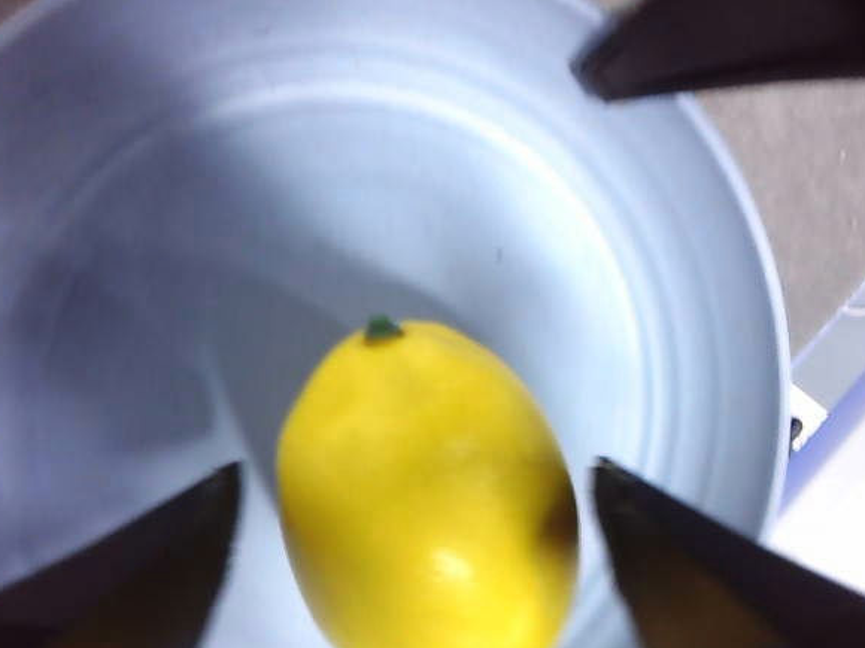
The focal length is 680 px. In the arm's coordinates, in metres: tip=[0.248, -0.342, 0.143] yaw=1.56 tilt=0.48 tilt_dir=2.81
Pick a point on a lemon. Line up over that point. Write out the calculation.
Lemon: pixel (433, 508)
Where the gripper would land: (419, 481)
Offset right in the picture ≈ -0.001 m
Offset up in the picture ≈ -0.002 m
Picture right, in the arm's axes = (cos(yaw), sin(yaw)) = (cos(1.56), sin(1.56)) = (0.011, 1.000)
Picture up, in the arm's axes = (-sin(yaw), cos(yaw)) = (-1.000, 0.011)
Move = offset right * picture right + offset up * picture up = -0.001 * (0.011, 1.000) + (-0.002) * (-1.000, 0.011) = (0.002, -0.001) m
Target = tip + move = (0.248, -0.342) + (0.002, -0.001) = (0.250, -0.343) m
Length of the move = sqrt(0.002^2 + (-0.001)^2) = 0.002 m
Already lined up (within 0.02 m)? 0.002 < 0.02, so yes
